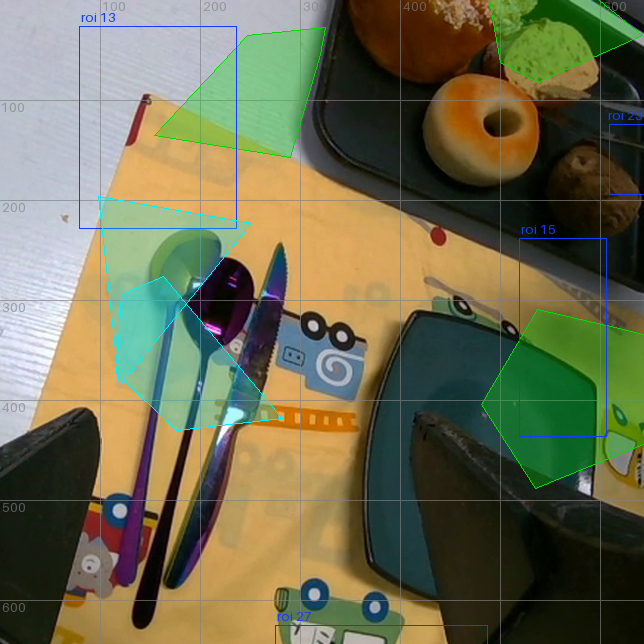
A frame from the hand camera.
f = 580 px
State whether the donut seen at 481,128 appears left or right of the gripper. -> Right
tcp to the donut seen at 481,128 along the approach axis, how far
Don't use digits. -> Three hundred eight millimetres
